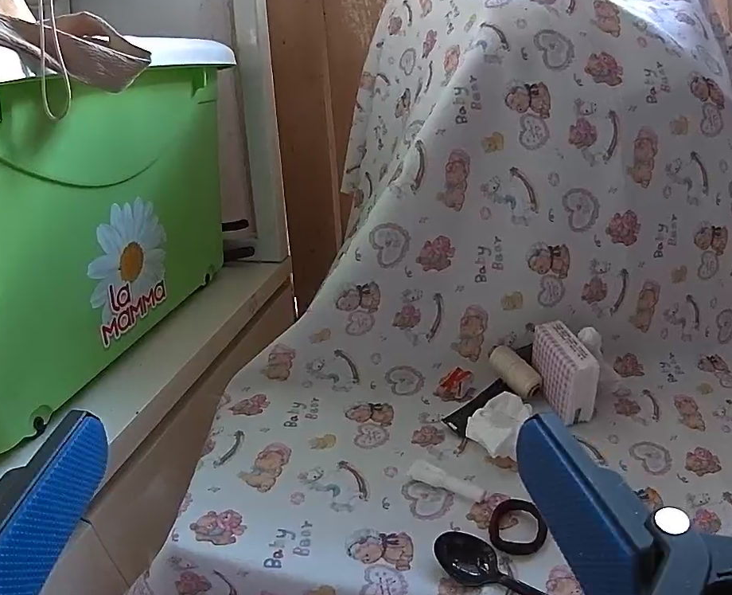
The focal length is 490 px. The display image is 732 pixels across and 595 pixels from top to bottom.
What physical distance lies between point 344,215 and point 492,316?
0.427 metres

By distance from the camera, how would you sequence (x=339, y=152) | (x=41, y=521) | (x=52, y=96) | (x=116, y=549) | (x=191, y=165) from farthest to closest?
(x=339, y=152) > (x=191, y=165) > (x=116, y=549) > (x=52, y=96) > (x=41, y=521)

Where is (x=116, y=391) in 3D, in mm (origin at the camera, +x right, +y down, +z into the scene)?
(-201, 79, 356)

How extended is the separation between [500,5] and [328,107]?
0.407 meters

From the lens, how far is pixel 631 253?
37.4 cm

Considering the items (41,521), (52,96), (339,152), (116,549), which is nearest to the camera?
(41,521)

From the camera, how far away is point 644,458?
297 mm

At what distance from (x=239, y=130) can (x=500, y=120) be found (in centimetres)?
34.0

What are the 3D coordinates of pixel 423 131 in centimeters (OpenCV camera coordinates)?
(4.7, -12.8, 36.4)

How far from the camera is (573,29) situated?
13.09 inches

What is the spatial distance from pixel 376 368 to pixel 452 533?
0.622ft

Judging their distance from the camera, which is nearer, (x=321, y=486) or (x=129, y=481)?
(x=321, y=486)

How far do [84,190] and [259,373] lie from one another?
0.209m

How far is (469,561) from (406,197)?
256mm

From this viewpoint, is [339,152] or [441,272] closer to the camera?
[441,272]

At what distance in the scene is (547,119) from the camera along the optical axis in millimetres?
352

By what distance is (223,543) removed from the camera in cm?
25.2

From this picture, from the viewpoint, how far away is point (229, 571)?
9.53 inches

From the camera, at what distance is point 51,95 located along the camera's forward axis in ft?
0.790

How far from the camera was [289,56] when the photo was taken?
677mm

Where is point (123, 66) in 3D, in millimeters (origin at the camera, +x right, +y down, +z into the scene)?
(-146, -141, 248)

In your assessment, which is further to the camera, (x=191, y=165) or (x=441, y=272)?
(x=191, y=165)

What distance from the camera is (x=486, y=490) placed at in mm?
290
